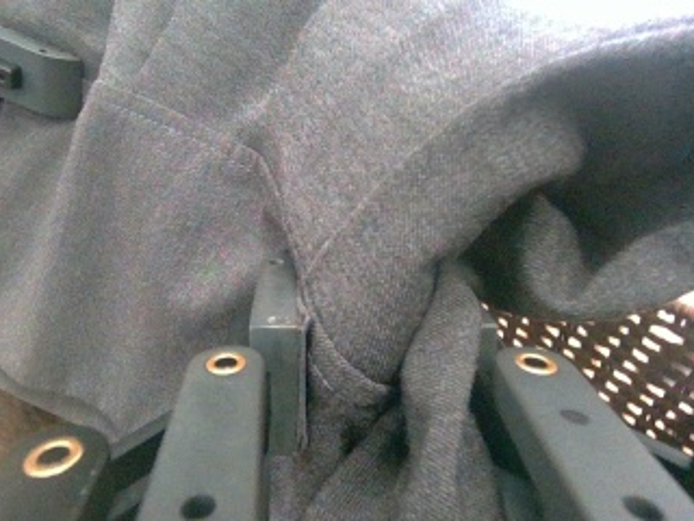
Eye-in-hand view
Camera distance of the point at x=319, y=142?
Looks like 9 cm.

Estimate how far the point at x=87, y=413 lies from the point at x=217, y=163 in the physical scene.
I'd say 11 cm.

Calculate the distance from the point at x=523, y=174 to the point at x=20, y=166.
Looks like 19 cm.

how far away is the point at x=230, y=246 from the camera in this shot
12 cm, roughly.

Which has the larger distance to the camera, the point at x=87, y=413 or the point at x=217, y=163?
the point at x=87, y=413

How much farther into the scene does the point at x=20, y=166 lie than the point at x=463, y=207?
Just about 10 cm.

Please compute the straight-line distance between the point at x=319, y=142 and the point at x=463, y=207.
Around 3 cm, point to point.

